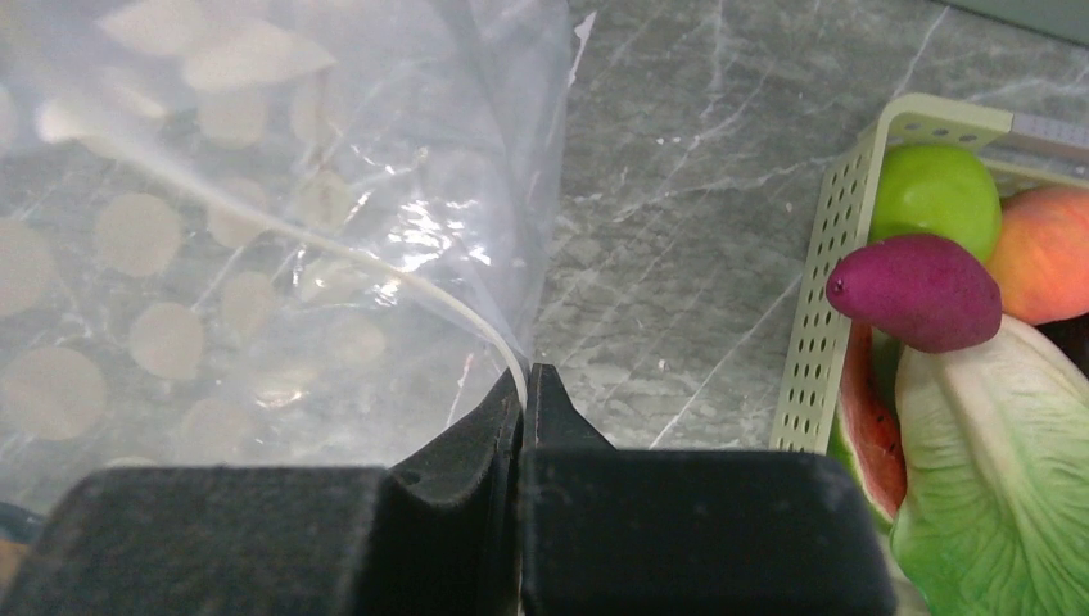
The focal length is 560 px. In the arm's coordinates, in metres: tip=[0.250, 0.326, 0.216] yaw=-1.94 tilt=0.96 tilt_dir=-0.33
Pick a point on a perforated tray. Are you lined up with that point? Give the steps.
Perforated tray: pixel (1030, 146)
Going straight down, the gripper lands at: (565, 362)
Error right in the image ≈ 0.243 m
Error up in the image ≈ 0.113 m
Image right, in the arm's axes = (cos(yaw), sin(yaw)) = (cos(-1.94), sin(-1.94)) = (-0.361, -0.933)
Image up, in the arm's axes = (-sin(yaw), cos(yaw)) = (0.933, -0.361)
Move = error right × image right + error up × image up = 0.243 × (-0.361, -0.933) + 0.113 × (0.933, -0.361) = (0.018, -0.268) m
Target = tip + move = (0.250, 0.326) + (0.018, -0.268) = (0.268, 0.058) m
Distance to move = √(0.018² + (-0.268)²) = 0.269 m
Lined up (within 0.02 m)? 0.269 ≥ 0.02, so no
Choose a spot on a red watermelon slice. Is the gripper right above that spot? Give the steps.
Red watermelon slice: pixel (863, 443)
Going straight down, the gripper lands at: (565, 362)
Error right in the image ≈ 0.169 m
Error up in the image ≈ -0.044 m
Image right, in the arm's axes = (cos(yaw), sin(yaw)) = (cos(-1.94), sin(-1.94)) = (-0.361, -0.933)
Image up, in the arm's axes = (-sin(yaw), cos(yaw)) = (0.933, -0.361)
Move = error right × image right + error up × image up = 0.169 × (-0.361, -0.933) + (-0.044) × (0.933, -0.361) = (-0.102, -0.142) m
Target = tip + move = (0.250, 0.326) + (-0.102, -0.142) = (0.148, 0.184) m
Distance to move = √((-0.102)² + (-0.142)²) = 0.175 m
Lined up (within 0.02 m)? 0.175 ≥ 0.02, so no
